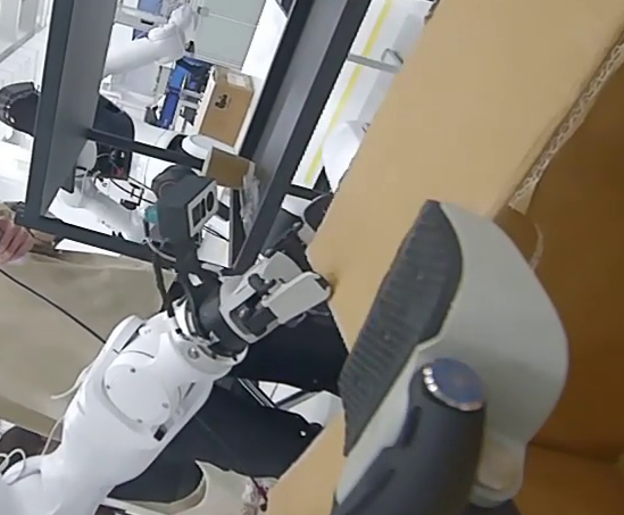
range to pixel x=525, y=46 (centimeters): 25.0
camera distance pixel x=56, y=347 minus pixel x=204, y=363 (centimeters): 37.1
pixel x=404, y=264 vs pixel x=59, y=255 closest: pixel x=404, y=264
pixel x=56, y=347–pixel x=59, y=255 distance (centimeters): 16.9
